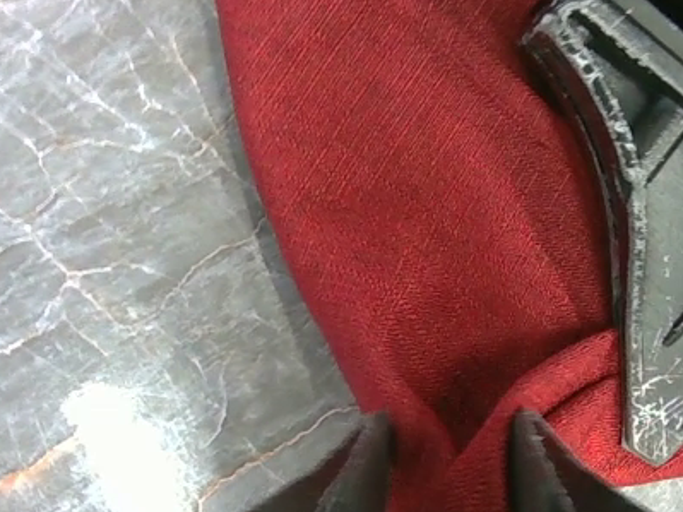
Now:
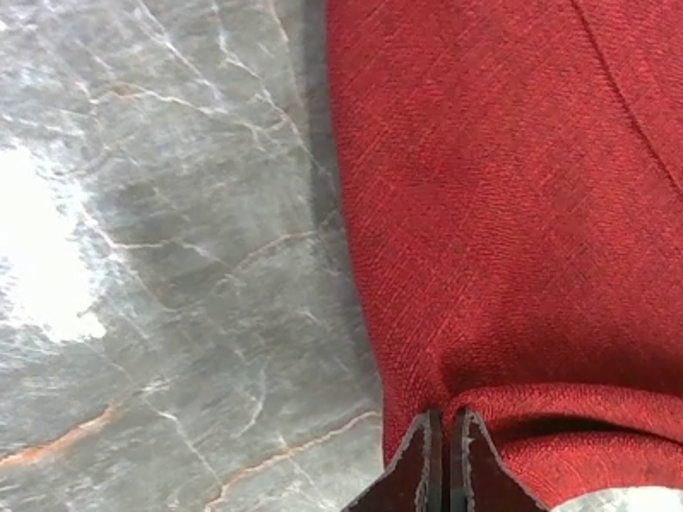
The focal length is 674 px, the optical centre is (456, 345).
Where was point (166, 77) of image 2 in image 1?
[99, 126]
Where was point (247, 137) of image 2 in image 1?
[174, 166]
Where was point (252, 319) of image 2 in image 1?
[203, 327]
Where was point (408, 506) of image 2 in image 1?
on the gripper
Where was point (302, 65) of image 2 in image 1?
[212, 100]
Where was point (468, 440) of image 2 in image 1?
on the gripper
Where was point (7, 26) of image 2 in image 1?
out of view
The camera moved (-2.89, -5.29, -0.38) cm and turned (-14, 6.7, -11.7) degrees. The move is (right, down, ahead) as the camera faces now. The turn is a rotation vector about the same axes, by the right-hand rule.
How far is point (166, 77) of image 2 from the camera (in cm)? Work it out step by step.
Same point in image 1: (99, 126)
Lens distortion: small
With the camera's turn undone = (99, 126) rotated by (14, -6.7, 11.7) degrees = (14, -199)
Shift in y = -199 - 77 = -276 px
Pixels from centre = -199 - 345 = -544 px
Depth = (focal length * move down - pixels from centre * move ahead) / shift = (674 * (-5.29) - (-544) * (-0.38)) / (-276) = (-3565.46 - 206.72) / (-276) = -3772.18 / (-276) = 13.7 cm
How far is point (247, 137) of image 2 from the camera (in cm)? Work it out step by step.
Same point in image 1: (174, 166)
Lens distortion: small
With the camera's turn undone = (174, 166) rotated by (14, -6.7, 11.7) degrees = (105, -119)
Shift in y = -119 - 137 = -256 px
Pixels from centre = -119 - 345 = -464 px
Depth = (focal length * move down - pixels from centre * move ahead) / shift = (674 * (-5.29) - (-464) * (-0.38)) / (-256) = (-3565.46 - 176.32) / (-256) = -3741.78 / (-256) = 14.6 cm
